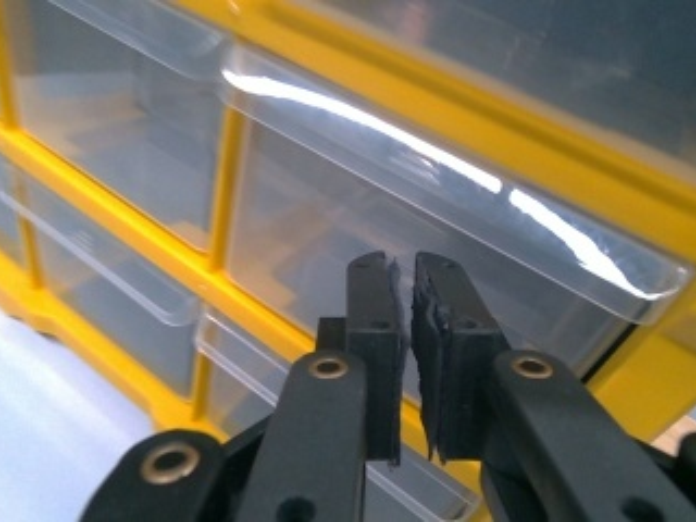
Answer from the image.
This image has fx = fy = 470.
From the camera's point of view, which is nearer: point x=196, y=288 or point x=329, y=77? point x=329, y=77
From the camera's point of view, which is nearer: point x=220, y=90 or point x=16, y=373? point x=220, y=90
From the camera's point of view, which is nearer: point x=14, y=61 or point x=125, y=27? point x=125, y=27
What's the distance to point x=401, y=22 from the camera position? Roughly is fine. approximately 10 cm
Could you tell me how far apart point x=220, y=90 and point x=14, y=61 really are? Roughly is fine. approximately 12 cm
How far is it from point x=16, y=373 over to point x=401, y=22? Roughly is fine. approximately 26 cm
